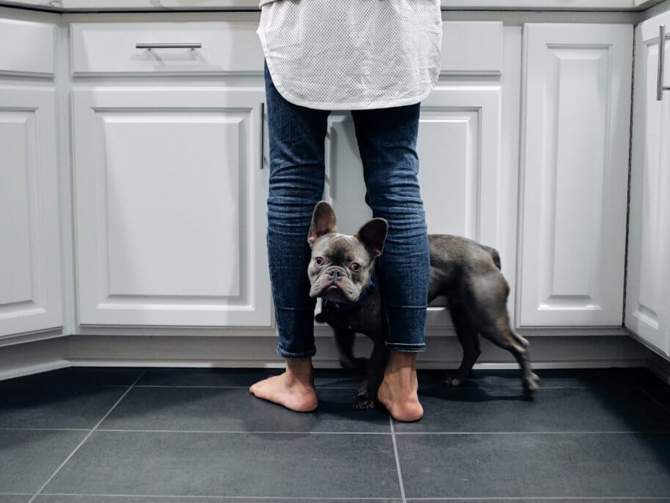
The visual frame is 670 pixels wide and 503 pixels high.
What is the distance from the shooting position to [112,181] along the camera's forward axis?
180 centimetres

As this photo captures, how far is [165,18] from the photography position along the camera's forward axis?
1.76 m

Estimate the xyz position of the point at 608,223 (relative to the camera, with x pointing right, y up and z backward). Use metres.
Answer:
(0.67, 0.07, -1.79)

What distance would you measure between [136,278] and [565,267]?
3.48 ft

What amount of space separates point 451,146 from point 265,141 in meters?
0.45

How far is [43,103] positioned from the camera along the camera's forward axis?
1765 millimetres

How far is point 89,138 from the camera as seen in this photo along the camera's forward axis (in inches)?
70.8

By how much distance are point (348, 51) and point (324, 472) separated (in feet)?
2.55

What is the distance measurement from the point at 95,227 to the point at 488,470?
1.11 meters

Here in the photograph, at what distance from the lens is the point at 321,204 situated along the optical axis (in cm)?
147

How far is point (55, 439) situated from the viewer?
1437 mm

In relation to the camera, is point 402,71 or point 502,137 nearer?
point 402,71

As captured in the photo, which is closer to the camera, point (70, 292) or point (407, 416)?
point (407, 416)

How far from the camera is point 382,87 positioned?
1.42 meters

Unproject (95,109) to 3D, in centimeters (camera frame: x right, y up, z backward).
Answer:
(-58, 35, -179)

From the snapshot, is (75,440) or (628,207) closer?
(75,440)

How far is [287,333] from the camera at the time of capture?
1.55 metres

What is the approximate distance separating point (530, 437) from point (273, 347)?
0.73 m

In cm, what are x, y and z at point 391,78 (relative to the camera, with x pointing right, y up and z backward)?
(11, 34, -142)

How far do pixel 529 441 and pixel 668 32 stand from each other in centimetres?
93

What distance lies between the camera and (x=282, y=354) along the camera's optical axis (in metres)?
1.57
